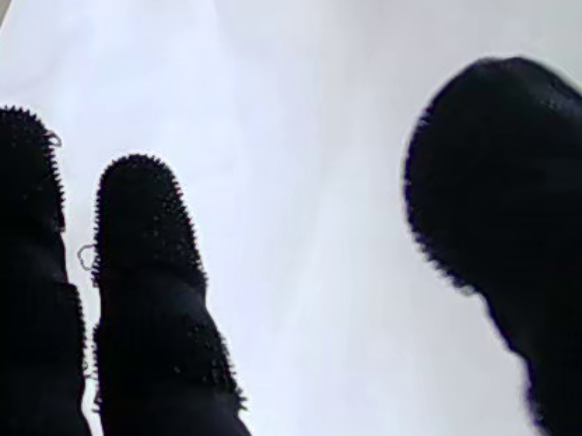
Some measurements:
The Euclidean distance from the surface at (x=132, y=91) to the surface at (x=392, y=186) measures 208 mm.
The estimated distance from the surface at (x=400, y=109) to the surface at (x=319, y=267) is 136 mm.
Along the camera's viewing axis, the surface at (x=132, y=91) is 603 mm out.
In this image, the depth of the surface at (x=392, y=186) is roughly 627 mm.
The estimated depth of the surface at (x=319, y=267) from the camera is 611 mm.
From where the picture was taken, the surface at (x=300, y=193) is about 616 mm away.
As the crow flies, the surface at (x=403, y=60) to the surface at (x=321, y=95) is 67 mm.
